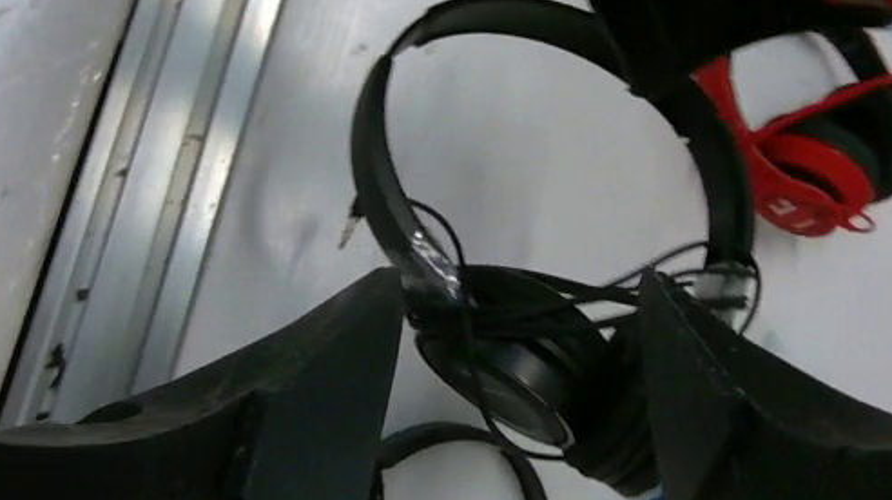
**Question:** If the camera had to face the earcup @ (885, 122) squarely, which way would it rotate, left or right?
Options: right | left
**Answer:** right

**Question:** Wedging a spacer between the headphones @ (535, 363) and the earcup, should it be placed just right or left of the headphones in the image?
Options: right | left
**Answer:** right

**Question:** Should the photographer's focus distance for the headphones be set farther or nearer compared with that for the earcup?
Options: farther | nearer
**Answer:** nearer

